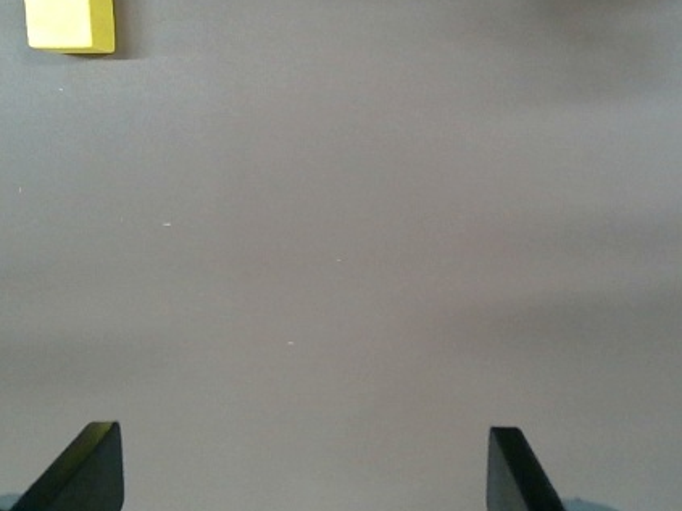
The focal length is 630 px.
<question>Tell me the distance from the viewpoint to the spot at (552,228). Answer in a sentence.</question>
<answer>From the look of it, the spot at (552,228) is 21.3 inches from the camera.</answer>
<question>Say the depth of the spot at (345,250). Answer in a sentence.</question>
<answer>Relative to the camera, the spot at (345,250) sits at a depth of 21.6 inches.</answer>
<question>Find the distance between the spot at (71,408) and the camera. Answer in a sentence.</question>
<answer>The range from the camera to the spot at (71,408) is 23.4 inches.</answer>
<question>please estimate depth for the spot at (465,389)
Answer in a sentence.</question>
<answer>The spot at (465,389) is at a depth of 22.8 inches.</answer>
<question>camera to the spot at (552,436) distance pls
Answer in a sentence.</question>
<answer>In camera coordinates, the spot at (552,436) has a depth of 23.1 inches.</answer>
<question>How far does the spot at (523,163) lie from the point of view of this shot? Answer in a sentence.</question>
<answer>Measured from the camera, the spot at (523,163) is 20.8 inches away.</answer>
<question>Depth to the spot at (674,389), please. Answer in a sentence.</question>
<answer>From where the picture was taken, the spot at (674,389) is about 22.6 inches away.</answer>
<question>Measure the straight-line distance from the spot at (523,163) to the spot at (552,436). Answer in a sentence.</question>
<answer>The spot at (552,436) lies at a distance from the spot at (523,163) of about 10.1 inches.</answer>
